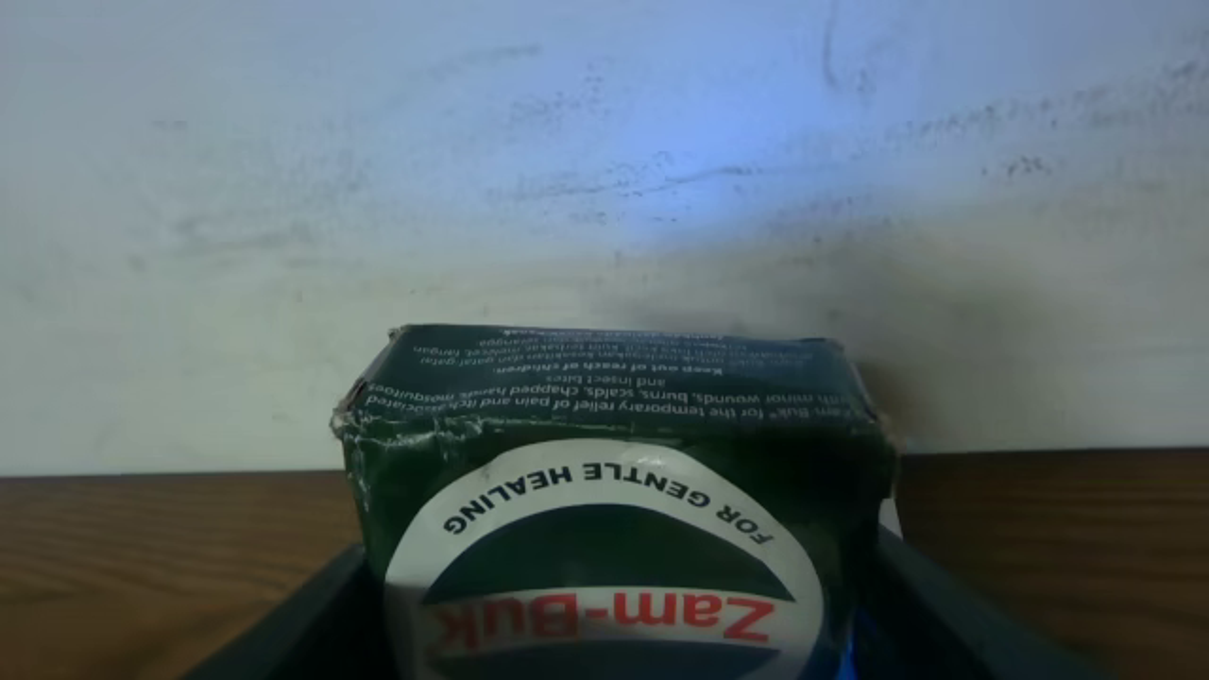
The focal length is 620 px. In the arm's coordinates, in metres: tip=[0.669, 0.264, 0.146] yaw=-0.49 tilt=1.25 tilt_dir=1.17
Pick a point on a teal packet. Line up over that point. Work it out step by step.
Teal packet: pixel (624, 482)
Where the gripper would land: (597, 562)
Offset right in the picture ≈ 0.013 m
Offset up in the picture ≈ -0.008 m (measured in the arm's xy plane; from this camera angle, the point appears above the landing spot)
Picture right, in the arm's axes = (cos(yaw), sin(yaw)) = (cos(-0.49), sin(-0.49)) = (0.882, -0.471)
Picture up, in the arm's axes = (-sin(yaw), cos(yaw)) = (0.471, 0.882)
Move = offset right × picture right + offset up × picture up = 0.013 × (0.882, -0.471) + (-0.008) × (0.471, 0.882) = (0.008, -0.013) m
Goal = tip + move = (0.669, 0.264) + (0.008, -0.013) = (0.677, 0.251) m
Distance to move = √(0.008² + (-0.013)²) = 0.015 m
Lined up to begin with (within 0.02 m)? 0.015 < 0.02, so yes
